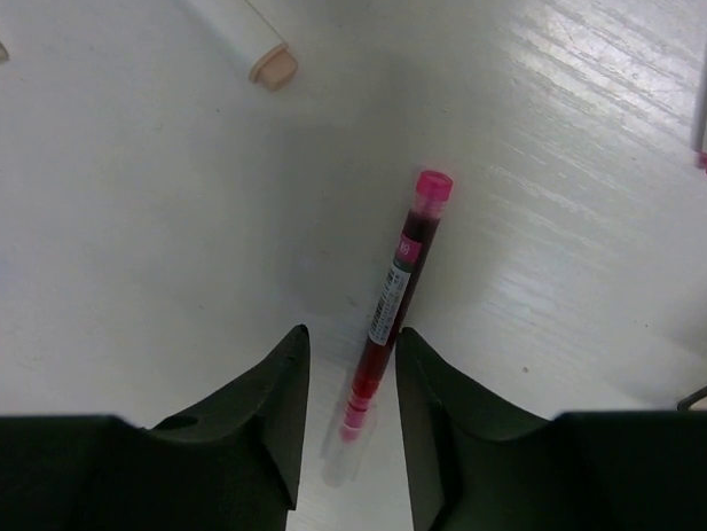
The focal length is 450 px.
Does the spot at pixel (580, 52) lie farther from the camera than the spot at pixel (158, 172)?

nope

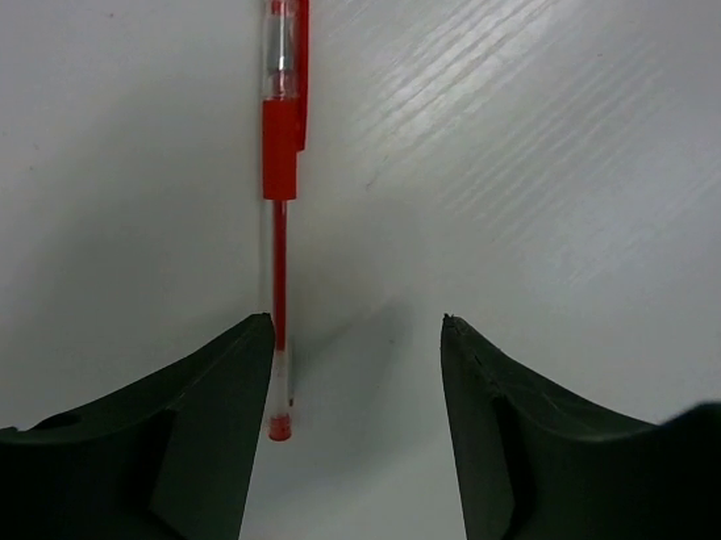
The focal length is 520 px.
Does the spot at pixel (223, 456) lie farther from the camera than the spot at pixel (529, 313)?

nope

